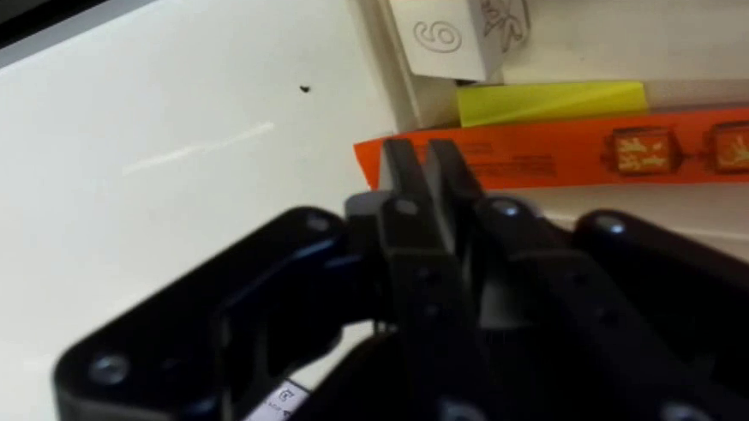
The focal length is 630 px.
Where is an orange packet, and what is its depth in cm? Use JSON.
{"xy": [717, 147], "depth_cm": 18.4}
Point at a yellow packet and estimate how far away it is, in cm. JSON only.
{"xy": [550, 103], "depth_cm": 21.0}
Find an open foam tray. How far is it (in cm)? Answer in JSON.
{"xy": [657, 2], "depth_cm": 18.7}
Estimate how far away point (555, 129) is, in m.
0.203
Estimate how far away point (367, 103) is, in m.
0.259
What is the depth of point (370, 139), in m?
0.269
